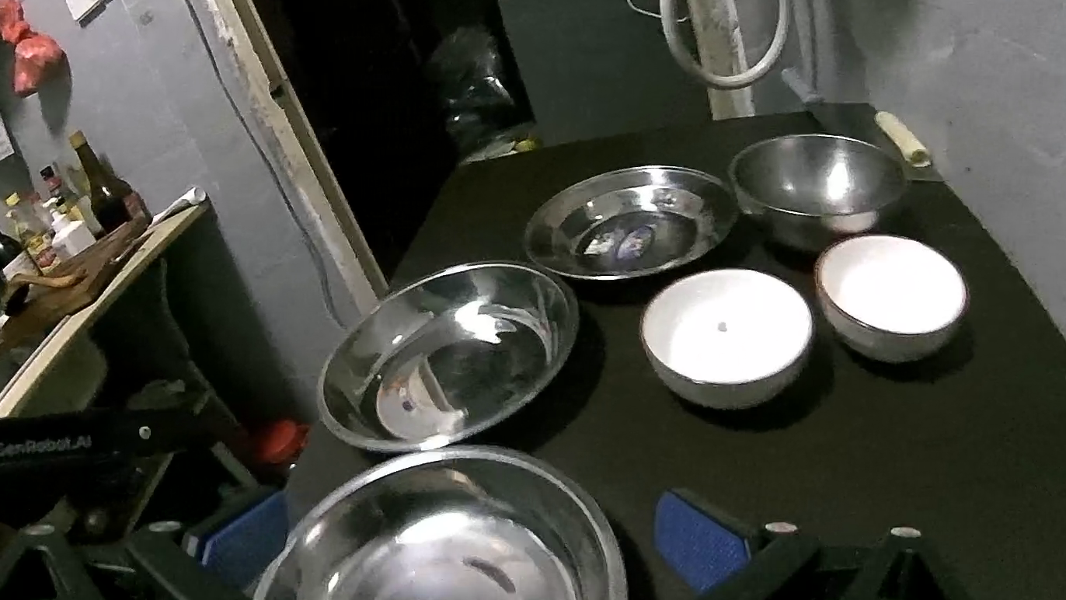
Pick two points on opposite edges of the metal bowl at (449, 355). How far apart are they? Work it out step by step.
Physical size ≈ 16.4 cm
Edge pixels: (322, 420), (573, 294)
Apparent size = √((573 − 322)² + (420 − 294)²) = 281 px
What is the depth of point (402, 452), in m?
0.286
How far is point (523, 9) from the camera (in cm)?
104.1
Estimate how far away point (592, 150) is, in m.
0.568
